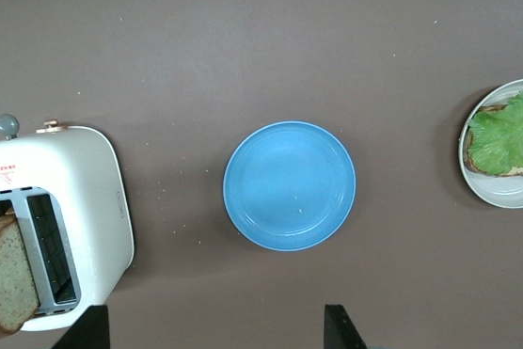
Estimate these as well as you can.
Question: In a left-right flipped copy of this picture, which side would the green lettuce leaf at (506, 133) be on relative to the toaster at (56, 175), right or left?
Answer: left

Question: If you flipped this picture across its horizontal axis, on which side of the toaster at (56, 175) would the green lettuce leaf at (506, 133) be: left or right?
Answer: right

